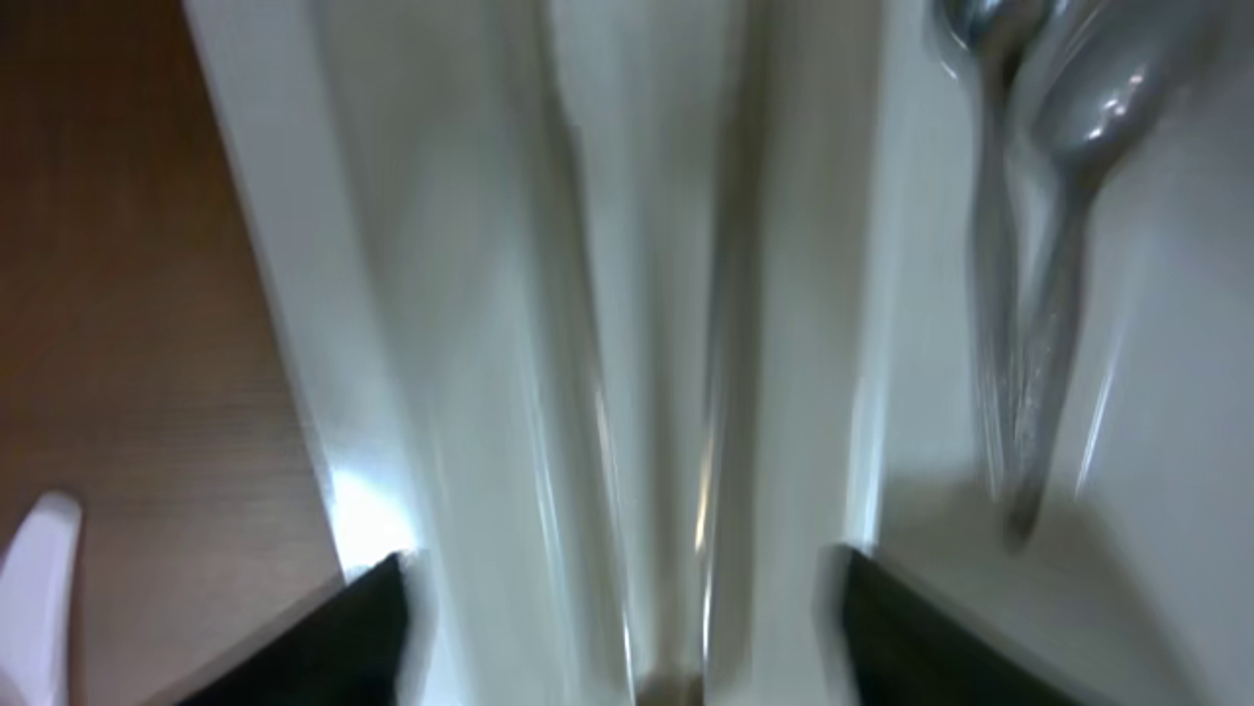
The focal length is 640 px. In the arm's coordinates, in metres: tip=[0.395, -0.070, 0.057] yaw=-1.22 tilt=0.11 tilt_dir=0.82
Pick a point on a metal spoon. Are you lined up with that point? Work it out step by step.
Metal spoon: pixel (1139, 51)
Going straight down, the gripper lands at: (638, 401)
Offset right in the picture ≈ 0.093 m
Offset up in the picture ≈ 0.077 m
Picture right, in the arm's axes = (cos(yaw), sin(yaw)) = (cos(-1.22), sin(-1.22)) = (0.344, -0.939)
Picture up, in the arm's axes = (-sin(yaw), cos(yaw)) = (0.939, 0.344)
Move = offset right × picture right + offset up × picture up = 0.093 × (0.344, -0.939) + 0.077 × (0.939, 0.344) = (0.104, -0.061) m
Target = tip + move = (0.395, -0.070) + (0.104, -0.061) = (0.499, -0.131) m
Distance to move = √(0.104² + (-0.061)²) = 0.121 m
Lined up (within 0.02 m)? 0.121 ≥ 0.02, so no
